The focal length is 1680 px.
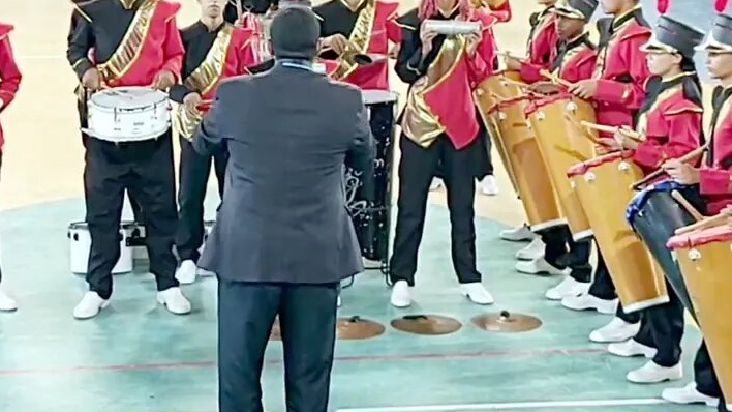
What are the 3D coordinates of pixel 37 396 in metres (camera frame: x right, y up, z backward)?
(-1.76, -1.02, -9.02)

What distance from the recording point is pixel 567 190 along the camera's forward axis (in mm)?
9951

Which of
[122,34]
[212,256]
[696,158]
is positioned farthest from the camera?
[122,34]

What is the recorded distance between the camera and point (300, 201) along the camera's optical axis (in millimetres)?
6988

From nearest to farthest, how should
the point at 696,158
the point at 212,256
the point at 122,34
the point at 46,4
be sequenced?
1. the point at 212,256
2. the point at 696,158
3. the point at 122,34
4. the point at 46,4

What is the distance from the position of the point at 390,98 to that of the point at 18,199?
368cm

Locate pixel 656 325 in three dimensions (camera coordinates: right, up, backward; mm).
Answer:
(1584, -651, -9262)

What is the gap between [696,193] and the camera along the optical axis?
8.30 m

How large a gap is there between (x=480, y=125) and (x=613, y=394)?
2114mm

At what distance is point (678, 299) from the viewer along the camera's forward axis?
9.09 m

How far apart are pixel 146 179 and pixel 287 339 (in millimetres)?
3175

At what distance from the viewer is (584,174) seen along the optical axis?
895cm

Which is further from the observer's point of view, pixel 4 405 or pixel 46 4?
pixel 46 4

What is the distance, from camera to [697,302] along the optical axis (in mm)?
7640

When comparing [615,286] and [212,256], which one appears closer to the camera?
[212,256]

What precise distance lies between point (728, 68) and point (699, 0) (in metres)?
14.4

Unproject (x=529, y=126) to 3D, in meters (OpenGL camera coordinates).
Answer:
(1.00, 0.48, -10.27)

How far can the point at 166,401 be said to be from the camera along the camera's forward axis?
899 cm

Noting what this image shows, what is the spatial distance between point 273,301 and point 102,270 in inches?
134

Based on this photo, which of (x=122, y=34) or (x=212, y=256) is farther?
(x=122, y=34)

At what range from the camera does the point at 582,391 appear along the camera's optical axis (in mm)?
9195

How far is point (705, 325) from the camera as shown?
768 cm

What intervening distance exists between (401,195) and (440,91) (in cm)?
70
